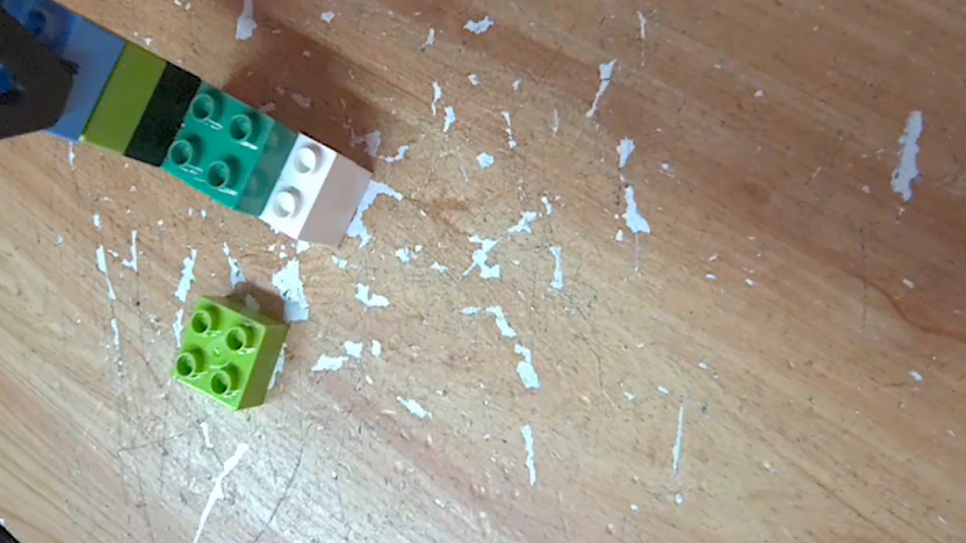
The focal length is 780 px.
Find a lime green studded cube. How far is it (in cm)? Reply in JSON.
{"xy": [226, 361], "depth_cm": 29.6}
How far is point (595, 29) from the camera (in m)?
0.29
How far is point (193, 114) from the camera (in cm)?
26.0
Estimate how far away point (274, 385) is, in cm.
31.0
